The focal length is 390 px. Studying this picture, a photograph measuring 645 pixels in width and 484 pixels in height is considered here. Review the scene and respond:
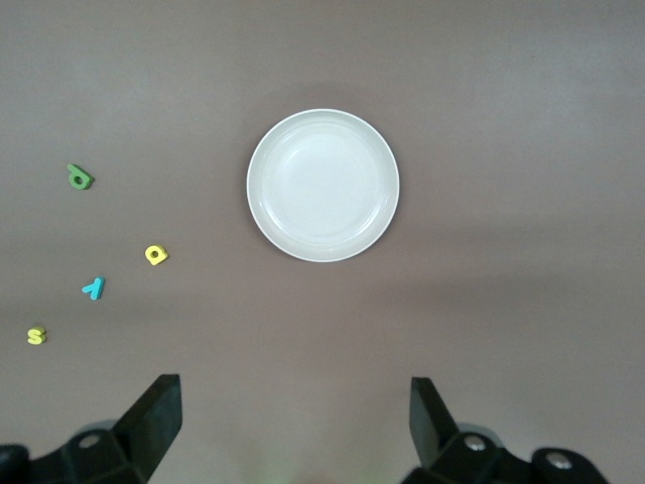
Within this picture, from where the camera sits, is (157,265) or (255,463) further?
(255,463)

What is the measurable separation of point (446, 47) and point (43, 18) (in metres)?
0.503

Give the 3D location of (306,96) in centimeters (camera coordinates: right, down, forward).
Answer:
(-2.3, -19.1, 50.4)

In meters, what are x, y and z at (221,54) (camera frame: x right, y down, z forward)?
(-0.131, -0.239, 0.490)

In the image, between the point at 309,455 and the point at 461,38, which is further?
the point at 309,455

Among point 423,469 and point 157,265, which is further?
point 157,265

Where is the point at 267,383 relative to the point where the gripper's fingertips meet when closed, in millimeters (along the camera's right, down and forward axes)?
(-78, 157, 439)

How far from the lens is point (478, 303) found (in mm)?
574

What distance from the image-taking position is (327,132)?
1.664 feet

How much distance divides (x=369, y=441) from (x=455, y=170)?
444mm

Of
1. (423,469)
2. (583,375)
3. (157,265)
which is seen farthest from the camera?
(583,375)

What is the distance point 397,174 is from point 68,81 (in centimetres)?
44.0

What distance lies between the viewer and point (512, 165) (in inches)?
20.79

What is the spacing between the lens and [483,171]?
52.9cm

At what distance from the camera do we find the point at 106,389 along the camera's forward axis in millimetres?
603

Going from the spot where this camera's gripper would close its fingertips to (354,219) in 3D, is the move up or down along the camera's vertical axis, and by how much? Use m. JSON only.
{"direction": "up", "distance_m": 0.093}

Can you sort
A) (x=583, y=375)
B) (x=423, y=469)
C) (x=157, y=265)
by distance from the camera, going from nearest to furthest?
(x=423, y=469) < (x=157, y=265) < (x=583, y=375)

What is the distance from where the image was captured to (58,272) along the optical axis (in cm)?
55.6

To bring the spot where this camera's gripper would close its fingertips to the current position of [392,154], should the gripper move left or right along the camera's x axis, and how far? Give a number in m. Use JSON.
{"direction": "right", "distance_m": 0.097}

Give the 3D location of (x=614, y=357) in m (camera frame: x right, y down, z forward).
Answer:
(0.448, 0.176, 0.598)

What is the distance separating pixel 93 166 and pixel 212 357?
0.318 meters

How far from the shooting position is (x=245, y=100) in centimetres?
50.4

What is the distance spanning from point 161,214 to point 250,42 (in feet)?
0.835

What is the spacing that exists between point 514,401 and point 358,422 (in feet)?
0.821

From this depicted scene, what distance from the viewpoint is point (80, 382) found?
1.966ft

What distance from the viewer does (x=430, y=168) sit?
0.528m

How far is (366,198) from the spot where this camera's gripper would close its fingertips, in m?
0.391
